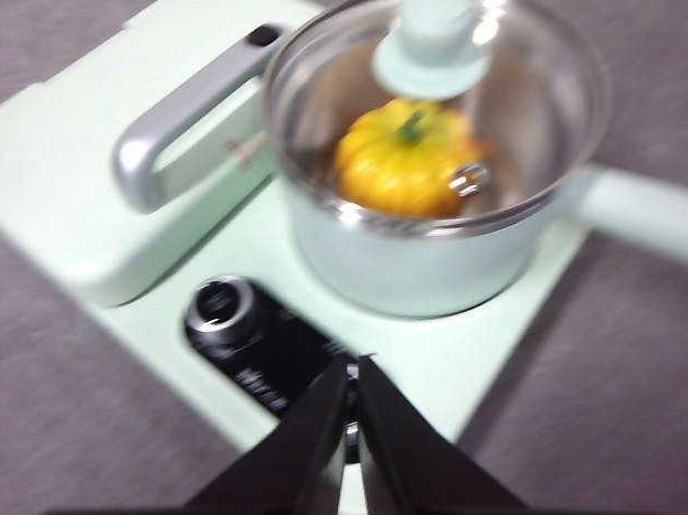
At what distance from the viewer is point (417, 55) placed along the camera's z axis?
0.703 feet

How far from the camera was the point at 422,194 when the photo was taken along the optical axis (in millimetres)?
256

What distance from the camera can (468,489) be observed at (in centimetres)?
7.0

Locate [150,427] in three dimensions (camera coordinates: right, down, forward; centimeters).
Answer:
(-11.9, 10.5, 31.0)

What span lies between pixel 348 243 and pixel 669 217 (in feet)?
0.482

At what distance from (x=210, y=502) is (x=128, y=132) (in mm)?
238

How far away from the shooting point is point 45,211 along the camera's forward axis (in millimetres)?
288

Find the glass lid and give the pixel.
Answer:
(435, 53)

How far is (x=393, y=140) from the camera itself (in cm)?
26.9

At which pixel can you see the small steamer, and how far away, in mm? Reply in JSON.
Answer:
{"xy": [430, 246], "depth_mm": 211}

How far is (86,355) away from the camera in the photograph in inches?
13.28

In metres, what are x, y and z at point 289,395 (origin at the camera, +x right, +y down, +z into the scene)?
(-0.028, 0.071, 0.256)

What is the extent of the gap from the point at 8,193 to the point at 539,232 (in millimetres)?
300

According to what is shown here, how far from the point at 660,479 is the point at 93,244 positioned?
33.9cm

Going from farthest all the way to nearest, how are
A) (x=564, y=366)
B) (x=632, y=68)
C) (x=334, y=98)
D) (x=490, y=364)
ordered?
(x=632, y=68) → (x=564, y=366) → (x=334, y=98) → (x=490, y=364)

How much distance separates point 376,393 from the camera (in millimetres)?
100

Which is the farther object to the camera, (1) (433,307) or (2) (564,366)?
(2) (564,366)

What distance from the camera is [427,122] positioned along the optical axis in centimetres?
27.4

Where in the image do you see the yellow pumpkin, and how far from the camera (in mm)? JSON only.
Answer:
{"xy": [402, 160], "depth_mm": 260}

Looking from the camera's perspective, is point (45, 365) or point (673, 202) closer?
point (673, 202)
